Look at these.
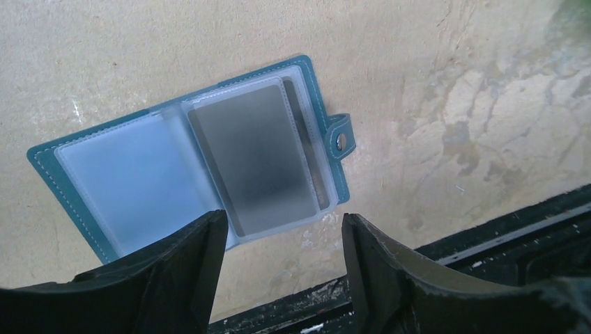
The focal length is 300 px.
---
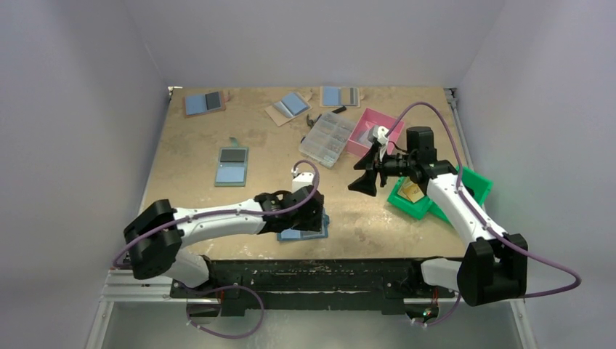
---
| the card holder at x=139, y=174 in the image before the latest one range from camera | 6.5 in |
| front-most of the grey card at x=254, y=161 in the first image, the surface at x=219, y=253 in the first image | the surface at x=219, y=253 in the first image |
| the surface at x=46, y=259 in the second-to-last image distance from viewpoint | 7.1 in |
